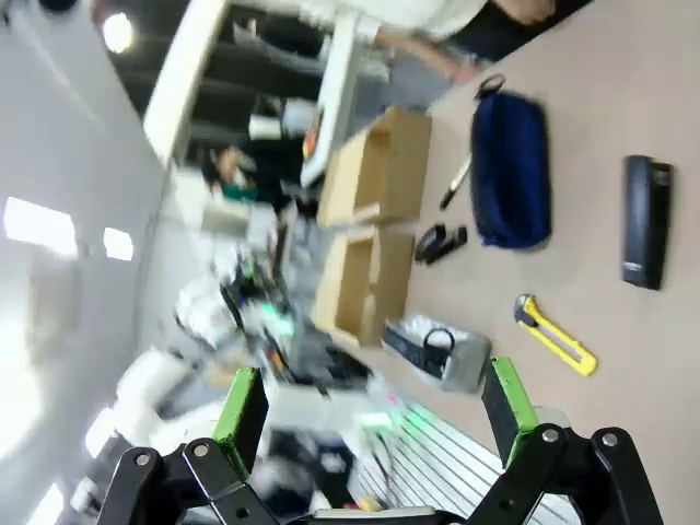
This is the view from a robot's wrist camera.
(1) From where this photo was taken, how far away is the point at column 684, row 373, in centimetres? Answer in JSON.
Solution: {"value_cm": 24.4}
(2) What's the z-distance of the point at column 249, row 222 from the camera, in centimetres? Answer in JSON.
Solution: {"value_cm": 593.4}
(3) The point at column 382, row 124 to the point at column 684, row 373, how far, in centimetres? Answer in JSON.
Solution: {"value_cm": 78.7}
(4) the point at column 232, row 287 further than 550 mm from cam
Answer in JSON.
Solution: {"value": true}
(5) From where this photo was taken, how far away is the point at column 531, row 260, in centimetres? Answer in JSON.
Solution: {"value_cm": 46.9}
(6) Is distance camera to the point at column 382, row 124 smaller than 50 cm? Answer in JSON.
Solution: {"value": false}
